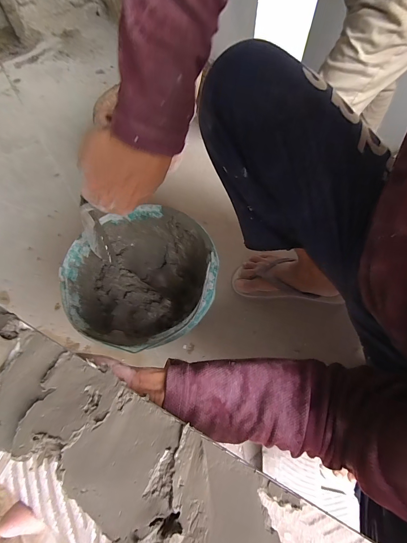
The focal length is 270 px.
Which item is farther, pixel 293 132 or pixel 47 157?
pixel 47 157

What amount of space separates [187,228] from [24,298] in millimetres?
433

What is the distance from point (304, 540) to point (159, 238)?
50.8 cm

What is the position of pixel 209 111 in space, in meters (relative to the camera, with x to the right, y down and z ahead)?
(0.007, -0.187, 0.332)

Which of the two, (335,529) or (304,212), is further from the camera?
(304,212)

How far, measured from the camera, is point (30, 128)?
0.876 metres

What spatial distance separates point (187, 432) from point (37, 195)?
0.813 meters

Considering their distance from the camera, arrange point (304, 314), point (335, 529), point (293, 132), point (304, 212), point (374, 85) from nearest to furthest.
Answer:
point (335, 529) < point (293, 132) < point (304, 212) < point (304, 314) < point (374, 85)

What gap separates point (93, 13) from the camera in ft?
3.607

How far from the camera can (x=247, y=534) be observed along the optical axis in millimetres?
138

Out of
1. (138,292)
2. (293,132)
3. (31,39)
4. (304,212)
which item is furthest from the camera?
(31,39)

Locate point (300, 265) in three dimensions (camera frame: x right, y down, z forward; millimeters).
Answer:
(197, -10, 552)

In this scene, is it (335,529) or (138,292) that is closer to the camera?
(335,529)

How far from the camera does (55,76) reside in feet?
3.195

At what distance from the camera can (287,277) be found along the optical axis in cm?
56.8

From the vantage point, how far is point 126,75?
21.9 cm

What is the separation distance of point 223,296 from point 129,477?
480mm

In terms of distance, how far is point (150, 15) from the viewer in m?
0.200

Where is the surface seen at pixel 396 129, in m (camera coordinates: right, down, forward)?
(0.790, -0.575, 1.149)

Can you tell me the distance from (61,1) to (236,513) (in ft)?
4.938

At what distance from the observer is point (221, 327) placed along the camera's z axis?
58.9cm

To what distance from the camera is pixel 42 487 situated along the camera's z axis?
0.173 m

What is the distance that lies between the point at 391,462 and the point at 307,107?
0.348 m
